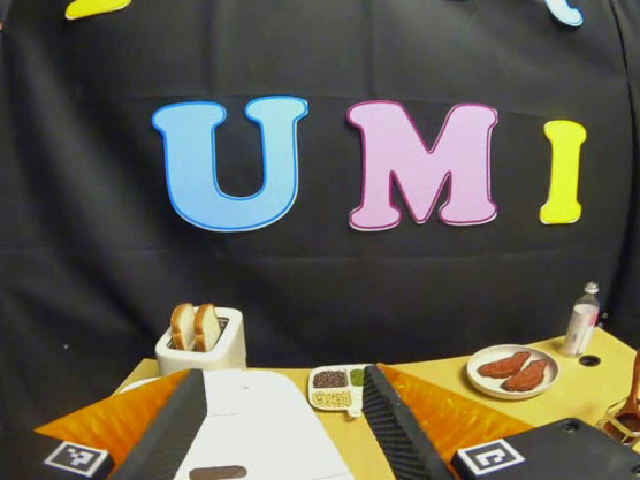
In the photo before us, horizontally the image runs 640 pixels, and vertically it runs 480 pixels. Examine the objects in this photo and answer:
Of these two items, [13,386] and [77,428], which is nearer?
[77,428]

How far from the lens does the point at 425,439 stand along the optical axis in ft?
0.29

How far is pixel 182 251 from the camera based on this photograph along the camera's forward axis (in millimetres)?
739

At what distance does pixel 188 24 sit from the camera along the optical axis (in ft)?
2.08

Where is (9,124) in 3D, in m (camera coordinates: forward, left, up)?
(0.600, 0.733, 0.293)

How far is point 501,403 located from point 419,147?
60.9 centimetres

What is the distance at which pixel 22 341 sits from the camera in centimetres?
67.3

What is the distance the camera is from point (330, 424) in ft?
1.85

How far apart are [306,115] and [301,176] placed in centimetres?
14.5

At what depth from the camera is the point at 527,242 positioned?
2.555ft

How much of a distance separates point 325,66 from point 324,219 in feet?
1.22

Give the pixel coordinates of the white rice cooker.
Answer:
(245, 472)

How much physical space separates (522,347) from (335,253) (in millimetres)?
507

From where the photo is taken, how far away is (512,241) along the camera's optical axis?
0.78 meters

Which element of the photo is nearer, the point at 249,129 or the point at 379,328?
the point at 249,129

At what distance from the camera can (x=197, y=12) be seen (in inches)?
24.87

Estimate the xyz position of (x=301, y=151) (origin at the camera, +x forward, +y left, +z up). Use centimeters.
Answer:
(72.6, 3.7, 20.4)
